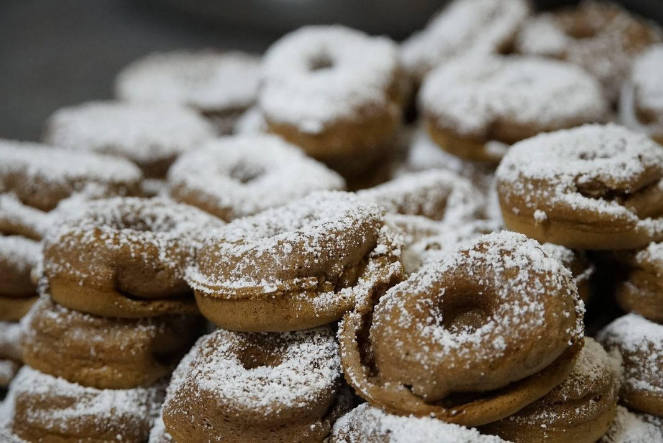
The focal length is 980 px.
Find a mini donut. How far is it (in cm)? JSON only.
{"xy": [466, 335], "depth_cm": 20.9}
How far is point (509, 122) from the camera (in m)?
0.313
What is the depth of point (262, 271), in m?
0.225
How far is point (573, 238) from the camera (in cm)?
24.1
